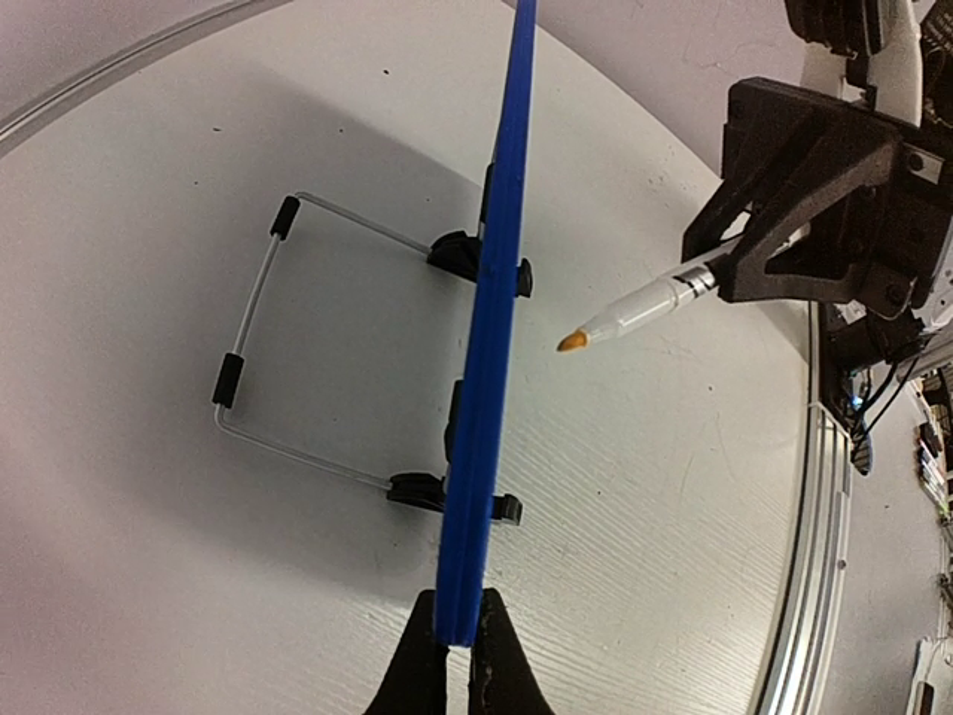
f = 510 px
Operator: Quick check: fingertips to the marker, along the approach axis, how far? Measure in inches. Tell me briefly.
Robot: 2.2 inches from the fingertips.
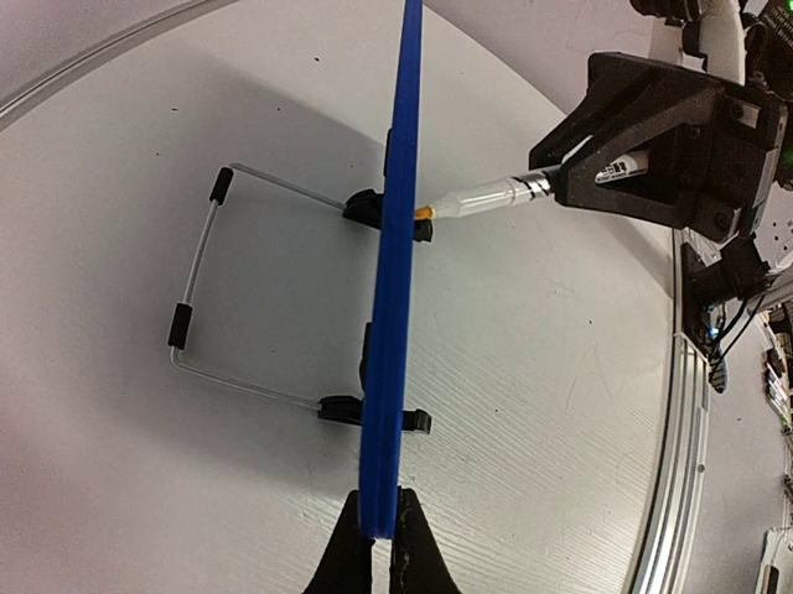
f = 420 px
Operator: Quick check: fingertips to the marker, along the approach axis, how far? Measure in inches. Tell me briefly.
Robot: 2.6 inches from the fingertips.
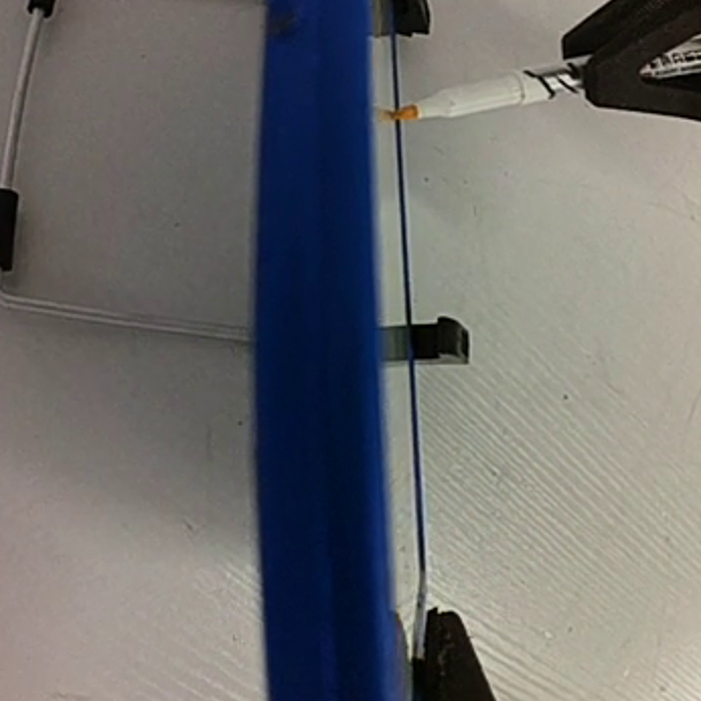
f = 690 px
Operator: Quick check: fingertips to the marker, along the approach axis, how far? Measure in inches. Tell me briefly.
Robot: 4.9 inches from the fingertips.
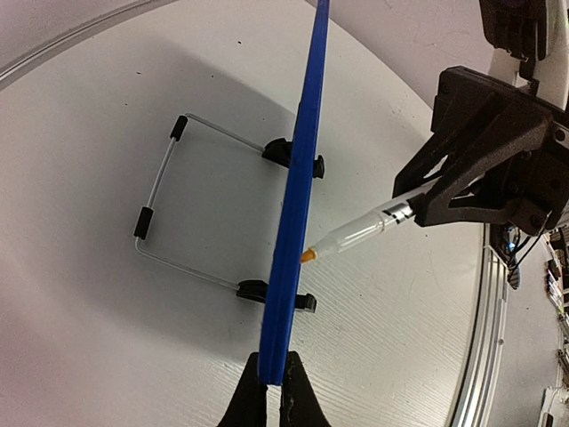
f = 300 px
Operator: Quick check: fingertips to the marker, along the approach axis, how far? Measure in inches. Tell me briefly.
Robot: 1.4 inches from the fingertips.
